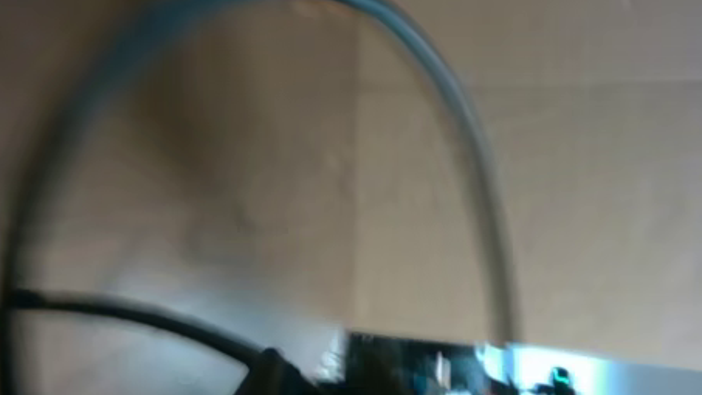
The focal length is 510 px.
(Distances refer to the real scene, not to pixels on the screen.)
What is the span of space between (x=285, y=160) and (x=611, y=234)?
1.632 feet

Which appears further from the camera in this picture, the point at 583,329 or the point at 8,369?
the point at 583,329

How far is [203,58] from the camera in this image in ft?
1.18

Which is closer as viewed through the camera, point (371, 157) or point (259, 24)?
point (259, 24)

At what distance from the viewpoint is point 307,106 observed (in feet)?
1.86

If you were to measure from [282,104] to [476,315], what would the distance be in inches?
19.21

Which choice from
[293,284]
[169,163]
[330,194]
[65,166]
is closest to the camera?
[65,166]

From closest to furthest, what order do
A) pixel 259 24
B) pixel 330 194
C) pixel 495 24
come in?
pixel 259 24 → pixel 330 194 → pixel 495 24

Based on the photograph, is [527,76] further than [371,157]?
No

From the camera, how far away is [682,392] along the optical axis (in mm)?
2821

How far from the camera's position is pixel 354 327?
2.800 ft

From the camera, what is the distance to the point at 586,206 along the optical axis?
73.8cm

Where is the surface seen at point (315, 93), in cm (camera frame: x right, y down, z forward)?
(-4.3, -12.3, 59.4)

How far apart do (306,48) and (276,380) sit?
0.52 m

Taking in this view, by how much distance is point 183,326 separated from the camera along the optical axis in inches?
13.97

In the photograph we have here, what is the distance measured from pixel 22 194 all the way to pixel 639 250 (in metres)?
0.76

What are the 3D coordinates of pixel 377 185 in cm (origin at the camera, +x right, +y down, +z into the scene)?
(4.1, -2.0, 80.8)

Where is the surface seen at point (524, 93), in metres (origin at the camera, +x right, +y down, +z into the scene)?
(0.246, -0.148, 0.732)

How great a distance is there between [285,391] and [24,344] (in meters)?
0.21

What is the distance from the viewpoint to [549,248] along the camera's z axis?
29.94 inches

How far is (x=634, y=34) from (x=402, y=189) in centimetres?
37.6

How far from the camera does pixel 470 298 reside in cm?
80.2

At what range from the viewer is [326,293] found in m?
0.69
